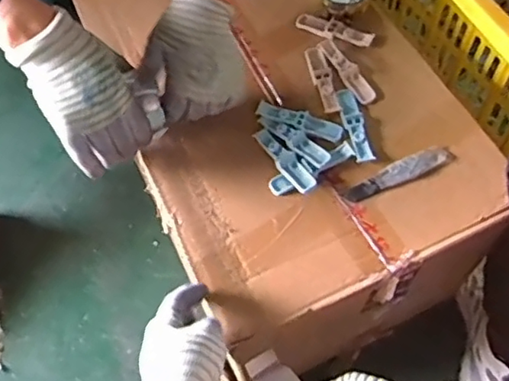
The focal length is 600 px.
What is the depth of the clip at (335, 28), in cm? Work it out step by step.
Edge pixels: (295, 20), (373, 39)
Actual span parallel to the image plane ~ 9.8 cm
Span in the image = sqrt((373 - 295)**2 + (39 - 20)**2) = 80 px
Depth = focal length * actual span / span in the image = 600 * 9.8 / 80 = 73.5 cm
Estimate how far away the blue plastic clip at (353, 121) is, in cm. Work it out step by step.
Edge pixels: (344, 88), (366, 162)
Actual span parallel to the image plane ~ 8.5 cm
Span in the image = sqrt((366 - 344)**2 + (162 - 88)**2) = 77 px
Depth = focal length * actual span / span in the image = 600 * 8.5 / 77 = 66.2 cm
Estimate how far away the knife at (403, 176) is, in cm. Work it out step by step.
Edge pixels: (343, 197), (449, 151)
Actual span parallel to the image plane ~ 12.4 cm
Span in the image = sqrt((449 - 343)**2 + (197 - 151)**2) = 116 px
Depth = focal length * actual span / span in the image = 600 * 12.4 / 116 = 64.1 cm
